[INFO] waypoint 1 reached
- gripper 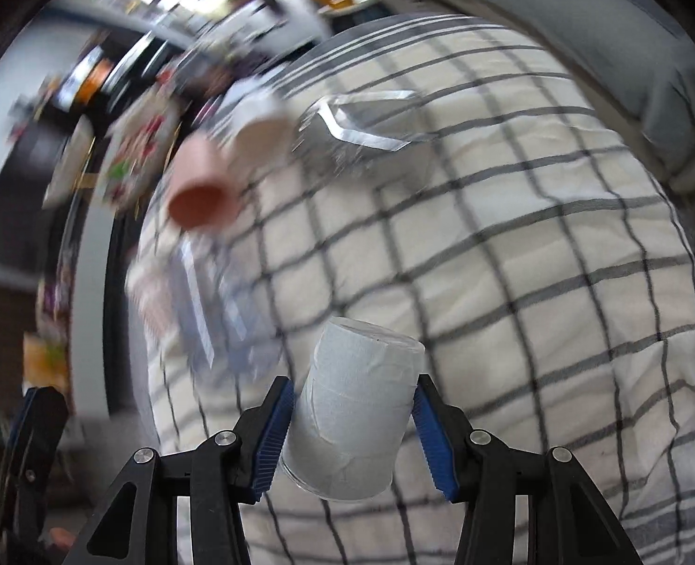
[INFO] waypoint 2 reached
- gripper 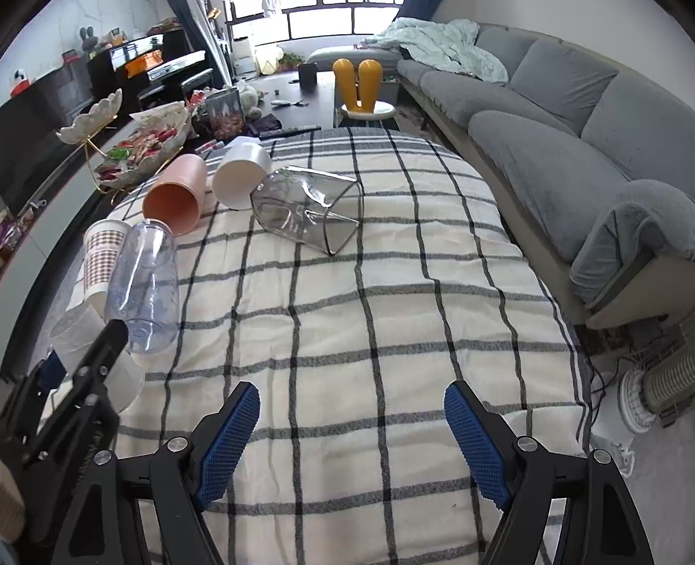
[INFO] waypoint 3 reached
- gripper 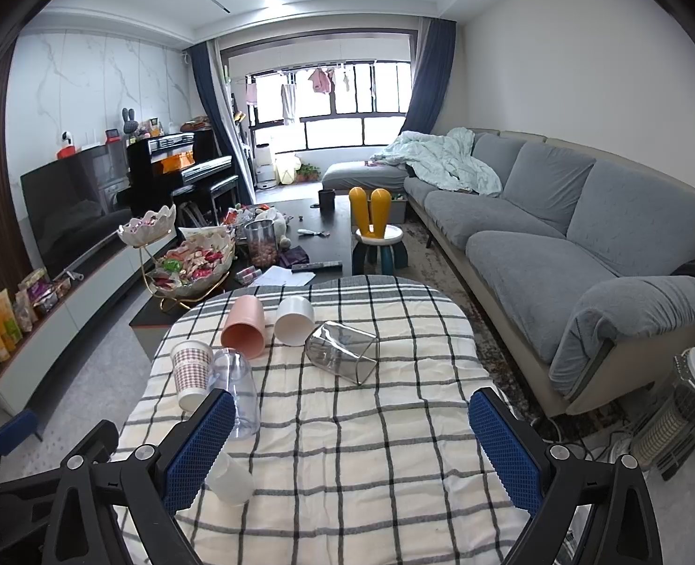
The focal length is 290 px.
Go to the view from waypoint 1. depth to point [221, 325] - 18.0 centimetres
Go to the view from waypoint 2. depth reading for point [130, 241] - 21.5 centimetres
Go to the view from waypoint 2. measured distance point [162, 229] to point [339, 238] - 17.7 centimetres
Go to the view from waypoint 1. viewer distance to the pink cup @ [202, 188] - 23.9 centimetres
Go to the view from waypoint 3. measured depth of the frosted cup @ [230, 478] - 23.9 centimetres
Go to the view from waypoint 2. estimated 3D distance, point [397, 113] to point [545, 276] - 169.1 centimetres
